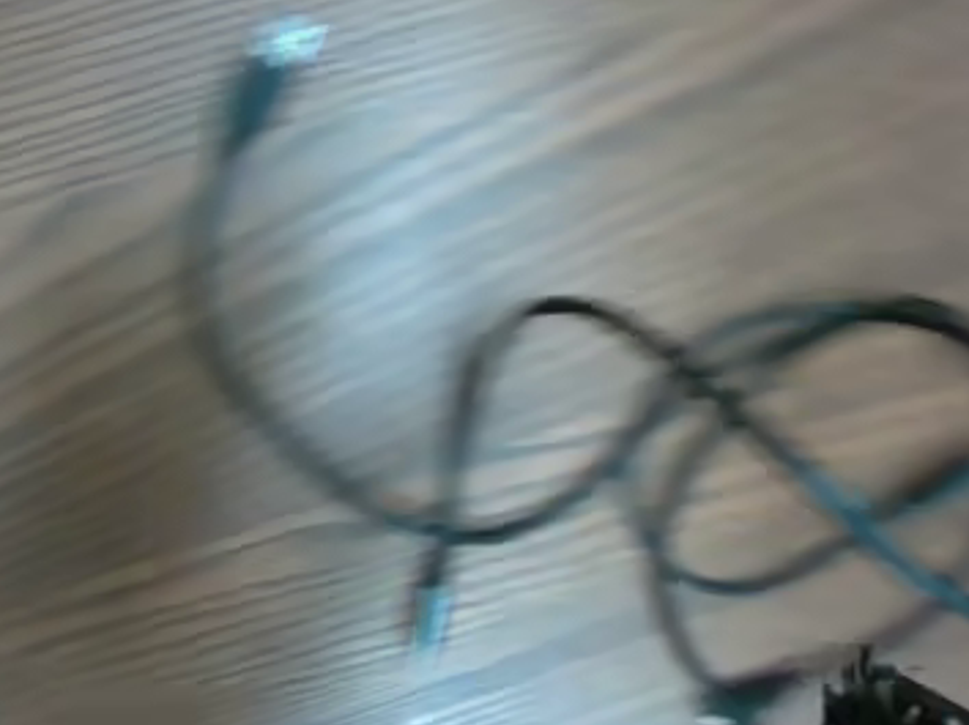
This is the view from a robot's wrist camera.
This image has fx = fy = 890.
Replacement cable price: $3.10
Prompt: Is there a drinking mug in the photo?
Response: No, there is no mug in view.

Prompt: how much to nudge the hand left or right for the silver-tipped plug at pixel (280, 47)
Report lengths in centimetres. Return JSON. Use signs: + is right.
Response: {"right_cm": -4.4}

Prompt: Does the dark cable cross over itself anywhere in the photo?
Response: Yes, the cable loops and crosses over itself.

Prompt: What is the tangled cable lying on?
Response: A wood-grain surface

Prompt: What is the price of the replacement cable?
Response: The replacement cable costs $3.10.

Prompt: in gripper frame, up/down to the silver-tipped plug at pixel (280, 47)? Report lengths in centimetres. Return JSON. Use signs: + is up.
Response: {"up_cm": 4.6}

Prompt: From where this photo was taken, how far away is the silver-tipped plug at pixel (280, 47)? Report lengths in centimetres. Return JSON.
Response: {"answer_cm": 28.3}

